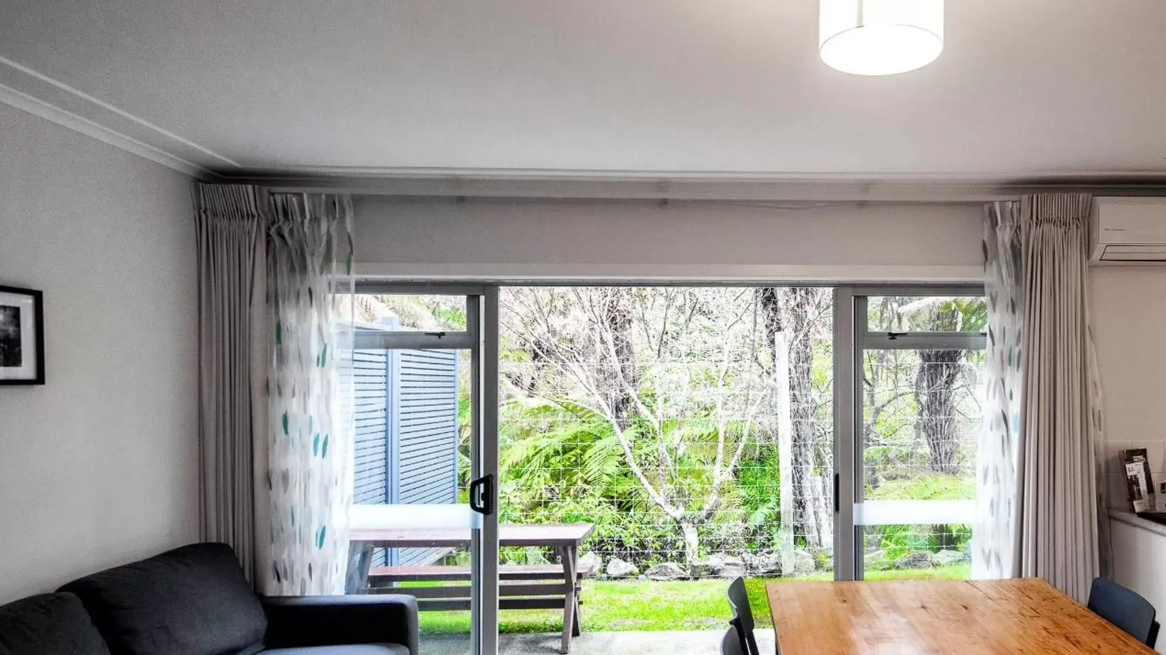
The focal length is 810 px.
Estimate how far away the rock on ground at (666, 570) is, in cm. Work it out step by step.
Opposite edges: (644, 574), (687, 574)
Actual size ≈ 32.5 cm
Apparent size = 687 − 644 = 43 px
Depth = focal length × actual size ÷ apparent size = 810 × 32.5 ÷ 43 = 612.2 cm
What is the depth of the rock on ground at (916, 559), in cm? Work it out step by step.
Opposite edges: (893, 561), (933, 559)
Actual size ≈ 20.2 cm
Apparent size = √((933 − 893)² + (561 − 559)²) = 40 px
Depth = focal length × actual size ÷ apparent size = 810 × 20.2 ÷ 40 = 409.1 cm
